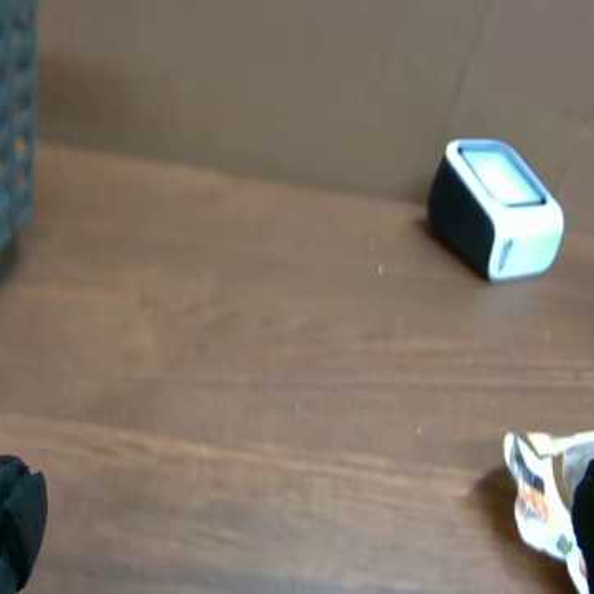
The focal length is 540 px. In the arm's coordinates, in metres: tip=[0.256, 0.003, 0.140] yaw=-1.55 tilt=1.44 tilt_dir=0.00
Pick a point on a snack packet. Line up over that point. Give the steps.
Snack packet: at (537, 479)
Going straight down, the gripper lands: below the image
Error right in the image ≈ 0.146 m
Error up in the image ≈ 0.112 m
Image right, in the arm's axes = (cos(yaw), sin(yaw)) = (cos(-1.55), sin(-1.55)) = (0.021, -1.000)
Image up, in the arm's axes = (-sin(yaw), cos(yaw)) = (1.000, 0.021)
Move = error right * image right + error up * image up = 0.146 * (0.021, -1.000) + 0.112 * (1.000, 0.021) = (0.115, -0.144) m
Target = tip + move = (0.256, 0.003) + (0.115, -0.144) = (0.371, -0.141) m
Distance to move = sqrt(0.115^2 + (-0.144)^2) = 0.184 m
Already lined up (within 0.02 m)? 0.184 >= 0.02, so no
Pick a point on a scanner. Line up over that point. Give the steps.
Scanner: at (495, 203)
Going straight down, the gripper lands: below the image
Error right in the image ≈ 0.193 m
Error up in the image ≈ 0.374 m
Image right, in the arm's axes = (cos(yaw), sin(yaw)) = (cos(-1.55), sin(-1.55)) = (0.021, -1.000)
Image up, in the arm's axes = (-sin(yaw), cos(yaw)) = (1.000, 0.021)
Move = error right * image right + error up * image up = 0.193 * (0.021, -1.000) + 0.374 * (1.000, 0.021) = (0.378, -0.185) m
Target = tip + move = (0.256, 0.003) + (0.378, -0.185) = (0.634, -0.182) m
Distance to move = sqrt(0.378^2 + (-0.185)^2) = 0.421 m
Already lined up (within 0.02 m)? 0.421 >= 0.02, so no
